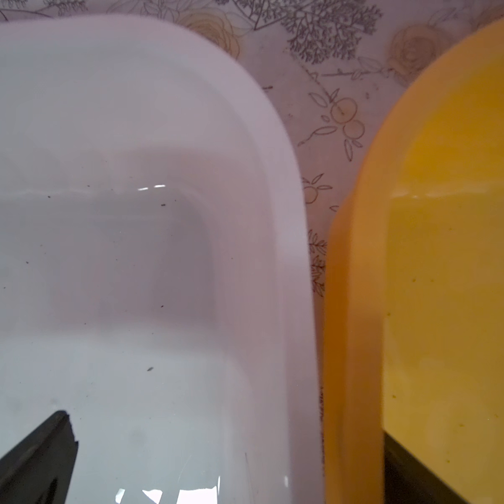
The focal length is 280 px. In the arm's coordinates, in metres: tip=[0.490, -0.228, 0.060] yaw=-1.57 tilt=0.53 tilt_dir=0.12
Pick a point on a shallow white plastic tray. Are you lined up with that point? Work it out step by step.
Shallow white plastic tray: pixel (63, 256)
Spot straight below the gripper: (216, 378)
Offset right in the picture ≈ -0.077 m
Offset up in the picture ≈ 0.056 m
Picture right, in the arm's axes = (cos(yaw), sin(yaw)) = (cos(-1.57), sin(-1.57)) = (0.001, -1.000)
Picture up, in the arm's axes = (-sin(yaw), cos(yaw)) = (1.000, 0.001)
Move = offset right × picture right + offset up × picture up = -0.077 × (0.001, -1.000) + 0.056 × (1.000, 0.001) = (0.056, 0.077) m
New position = tip + move = (0.490, -0.228) + (0.056, 0.077) = (0.546, -0.151) m
Length of the move = √(0.056² + 0.077²) = 0.095 m
Lined up (within 0.02 m)? 0.095 ≥ 0.02, so no
